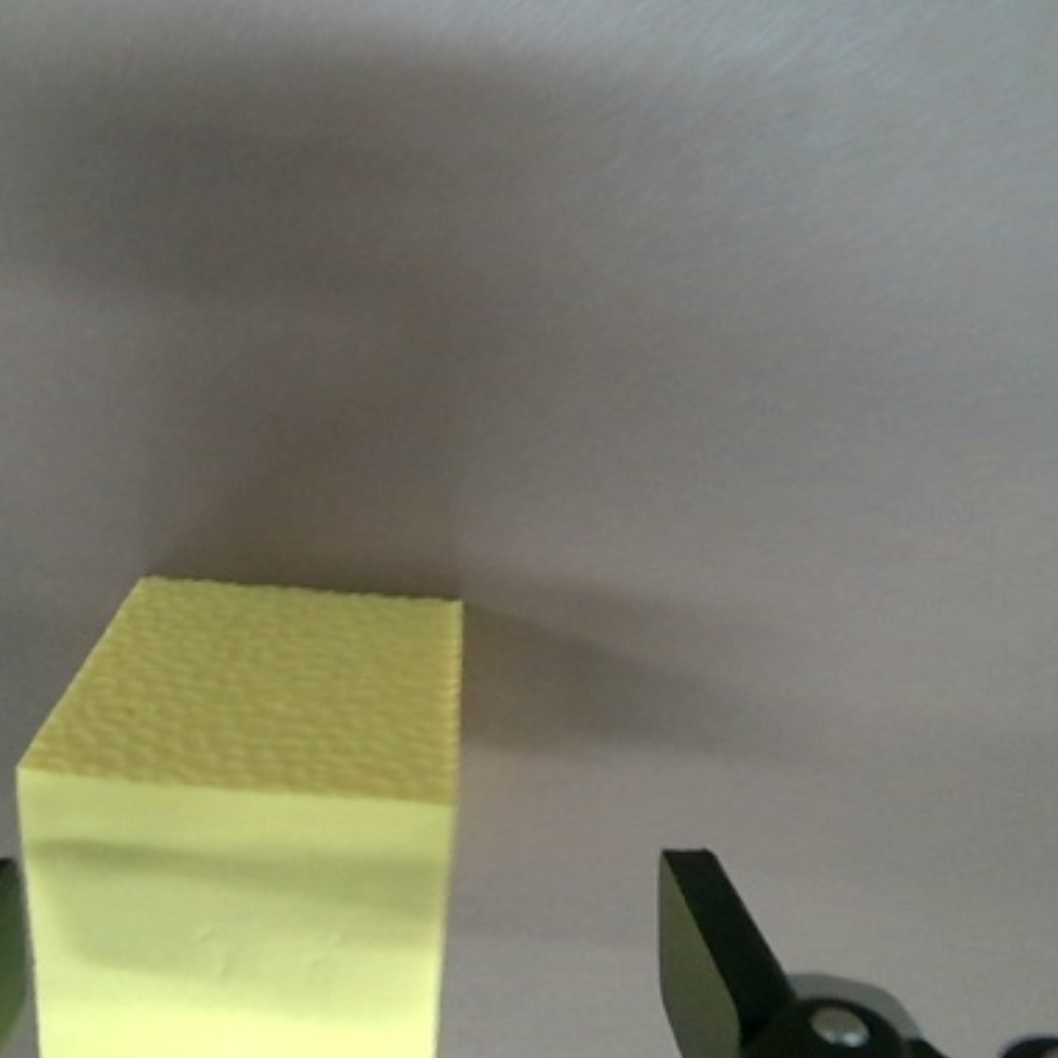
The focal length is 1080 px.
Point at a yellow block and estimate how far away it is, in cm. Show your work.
Position in the image: (235, 789)
Endpoints: (24, 833), (445, 867)
Size in the image = √((445 - 24)² + (867 - 833)²) = 422 px
True size ≈ 5.8 cm
Distance = focal length × true size / size in the image = 1080 × 5.8 / 422 = 14.8 cm
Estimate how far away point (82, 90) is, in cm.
16.9
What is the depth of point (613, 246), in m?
0.174
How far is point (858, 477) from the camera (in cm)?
18.5
